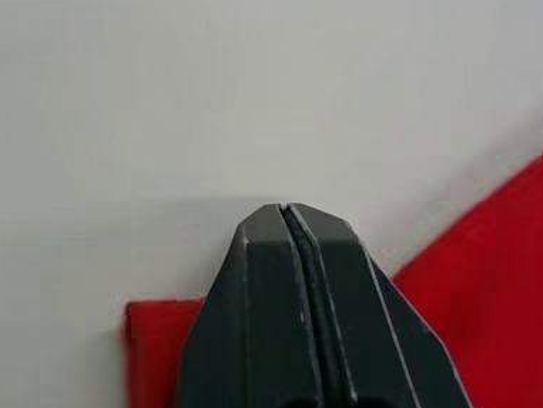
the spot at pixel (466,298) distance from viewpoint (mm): 98
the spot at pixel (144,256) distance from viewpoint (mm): 95
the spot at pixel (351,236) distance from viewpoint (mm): 76
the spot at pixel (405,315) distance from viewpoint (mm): 67
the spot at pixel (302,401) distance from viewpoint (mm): 58
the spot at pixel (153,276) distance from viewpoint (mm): 95
